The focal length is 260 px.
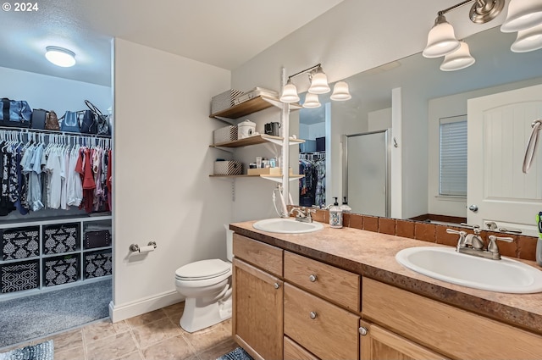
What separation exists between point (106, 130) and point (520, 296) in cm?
387

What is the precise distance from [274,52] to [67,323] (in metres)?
2.95

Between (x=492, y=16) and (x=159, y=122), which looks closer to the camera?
(x=492, y=16)

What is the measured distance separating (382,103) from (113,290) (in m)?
2.61

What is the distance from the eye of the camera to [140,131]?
2.36 m

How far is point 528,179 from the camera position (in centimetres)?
111

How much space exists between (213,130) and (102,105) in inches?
70.7

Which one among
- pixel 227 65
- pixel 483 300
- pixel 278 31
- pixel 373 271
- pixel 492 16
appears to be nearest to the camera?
pixel 483 300

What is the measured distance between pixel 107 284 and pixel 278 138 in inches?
102

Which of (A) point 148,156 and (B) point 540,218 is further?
(A) point 148,156

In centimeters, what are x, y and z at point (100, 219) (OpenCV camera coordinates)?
(-201, 47, 302)

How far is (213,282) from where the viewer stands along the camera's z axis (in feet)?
6.72

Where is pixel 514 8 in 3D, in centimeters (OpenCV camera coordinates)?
(89, -62, 94)

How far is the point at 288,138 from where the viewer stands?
2.22 metres

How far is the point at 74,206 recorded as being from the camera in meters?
3.12

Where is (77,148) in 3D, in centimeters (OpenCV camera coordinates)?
(-227, -37, 301)

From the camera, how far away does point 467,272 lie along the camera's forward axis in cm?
109

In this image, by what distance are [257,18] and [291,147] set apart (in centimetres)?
104

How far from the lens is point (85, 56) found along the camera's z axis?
2537 mm

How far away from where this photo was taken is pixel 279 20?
2014mm

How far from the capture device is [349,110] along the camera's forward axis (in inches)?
72.0

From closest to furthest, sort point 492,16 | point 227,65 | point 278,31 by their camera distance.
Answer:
point 492,16, point 278,31, point 227,65

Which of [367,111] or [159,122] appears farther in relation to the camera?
[159,122]
